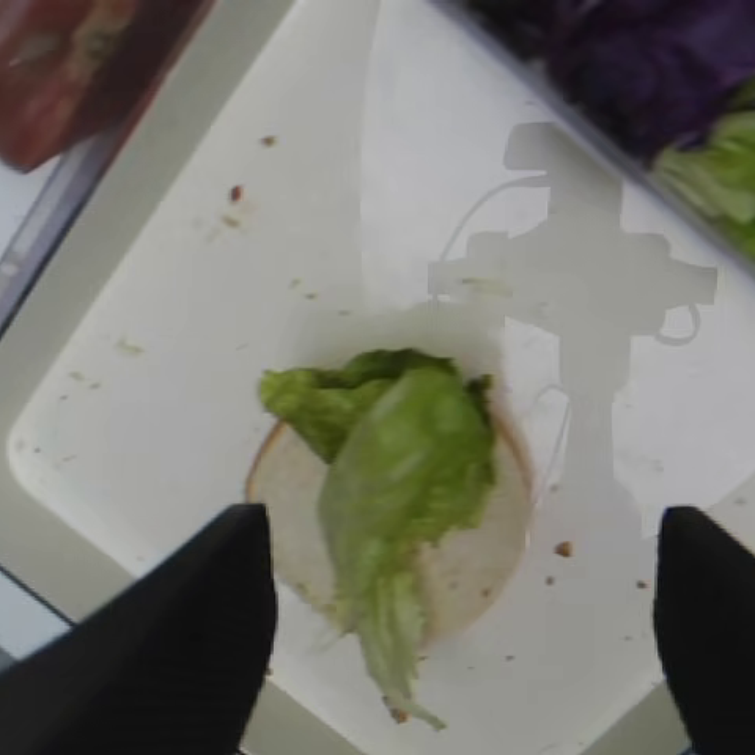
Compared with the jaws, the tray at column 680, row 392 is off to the right.
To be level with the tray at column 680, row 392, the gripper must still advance 4.7 in.
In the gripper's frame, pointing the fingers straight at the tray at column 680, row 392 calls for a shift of 2.7 in to the right and 1.0 in down.
